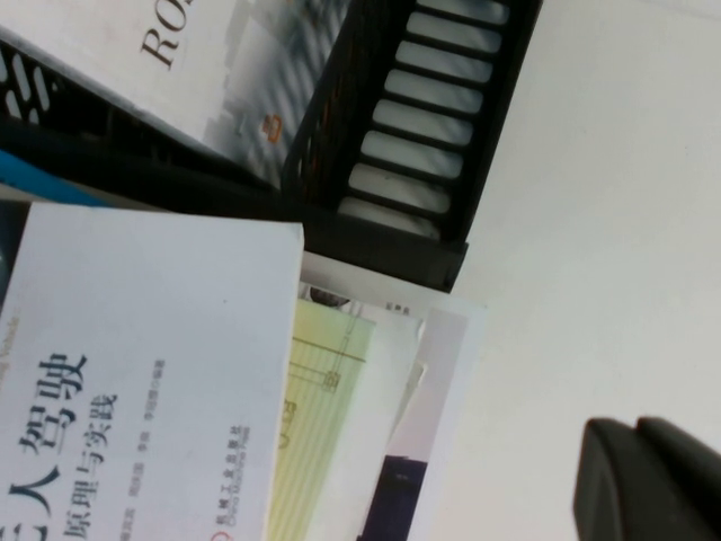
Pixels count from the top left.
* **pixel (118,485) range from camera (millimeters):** 227
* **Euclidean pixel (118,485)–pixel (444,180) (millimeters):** 255
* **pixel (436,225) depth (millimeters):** 396
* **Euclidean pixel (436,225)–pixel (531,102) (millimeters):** 110
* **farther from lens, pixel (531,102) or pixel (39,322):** pixel (531,102)
